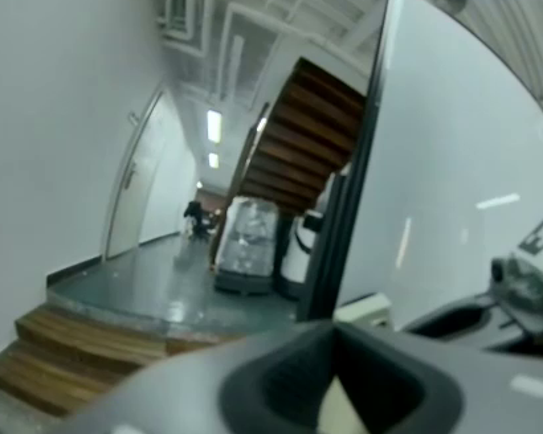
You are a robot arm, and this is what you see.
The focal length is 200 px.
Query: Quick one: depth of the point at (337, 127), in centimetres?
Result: Roughly 243 centimetres from the viewpoint.
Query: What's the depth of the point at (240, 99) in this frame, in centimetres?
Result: The camera is 273 centimetres from the point at (240, 99).
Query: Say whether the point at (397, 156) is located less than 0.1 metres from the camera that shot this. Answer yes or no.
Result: No
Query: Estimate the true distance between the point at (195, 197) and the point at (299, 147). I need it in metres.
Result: They're about 3.14 metres apart.
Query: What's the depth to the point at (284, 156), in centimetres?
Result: The camera is 275 centimetres from the point at (284, 156).
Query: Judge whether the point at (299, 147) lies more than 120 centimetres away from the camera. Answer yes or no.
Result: Yes
